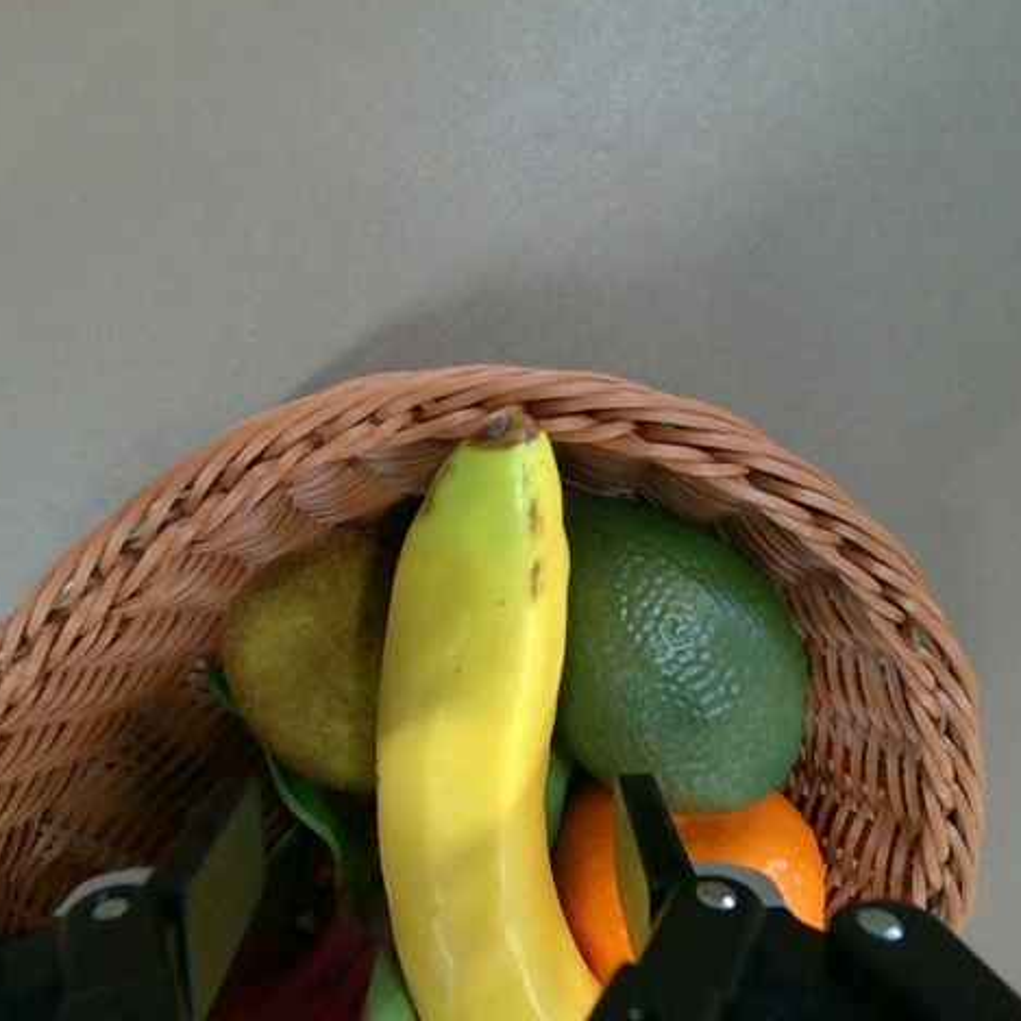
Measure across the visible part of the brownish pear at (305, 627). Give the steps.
Actual span ~ 5.5 cm
Opposite edges: (292, 769), (313, 542)
Span in the image = sqrt((313 - 292)**2 + (769 - 542)**2) = 228 px
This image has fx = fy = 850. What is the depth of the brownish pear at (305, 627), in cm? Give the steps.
Depth = focal length * actual span / span in the image = 850 * 5.5 / 228 = 20.5 cm
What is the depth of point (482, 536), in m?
0.161
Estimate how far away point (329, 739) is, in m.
0.198
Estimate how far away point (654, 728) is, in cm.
18.4
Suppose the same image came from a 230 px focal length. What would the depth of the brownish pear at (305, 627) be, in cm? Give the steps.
Depth = focal length * actual span / span in the image = 230 * 5.5 / 228 = 5.5 cm
